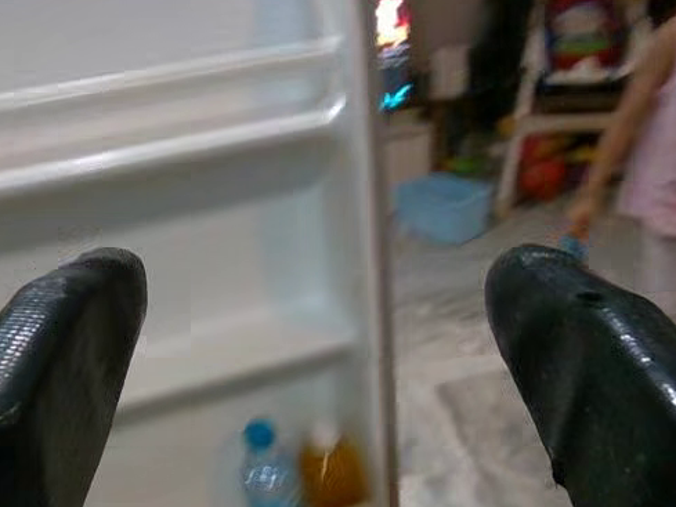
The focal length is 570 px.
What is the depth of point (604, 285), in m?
0.077
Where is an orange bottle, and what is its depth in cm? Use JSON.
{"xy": [332, 474], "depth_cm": 57.5}
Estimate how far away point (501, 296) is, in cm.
9.9
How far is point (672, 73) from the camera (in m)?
0.980
